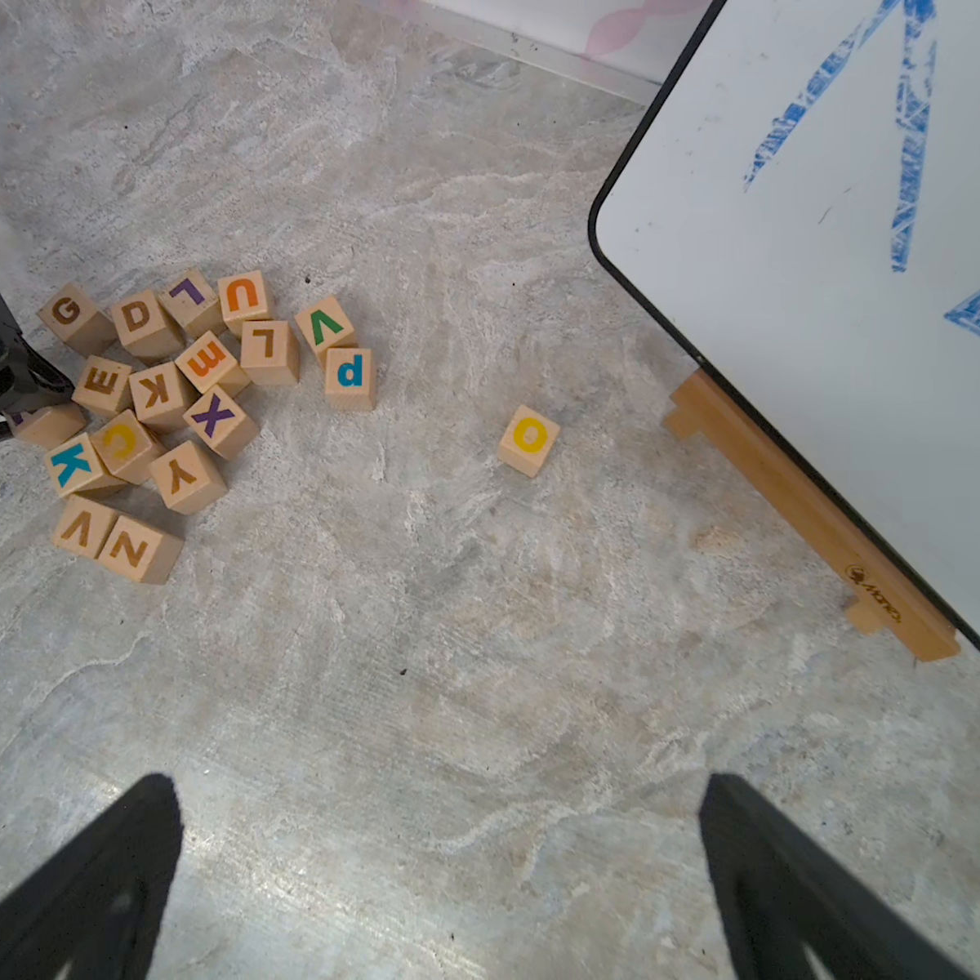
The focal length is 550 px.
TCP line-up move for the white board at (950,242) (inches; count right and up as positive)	[8.3, 2.8]
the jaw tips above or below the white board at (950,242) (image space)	below
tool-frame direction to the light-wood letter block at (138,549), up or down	down
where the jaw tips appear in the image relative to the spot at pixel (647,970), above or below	above
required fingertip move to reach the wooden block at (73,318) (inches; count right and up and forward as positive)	[-9.8, 0.9, 11.9]
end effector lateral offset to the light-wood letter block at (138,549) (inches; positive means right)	-7.4
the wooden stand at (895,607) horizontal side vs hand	right
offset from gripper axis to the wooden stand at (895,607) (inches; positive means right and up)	[9.4, -3.8]
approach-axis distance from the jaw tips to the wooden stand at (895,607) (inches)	7.0
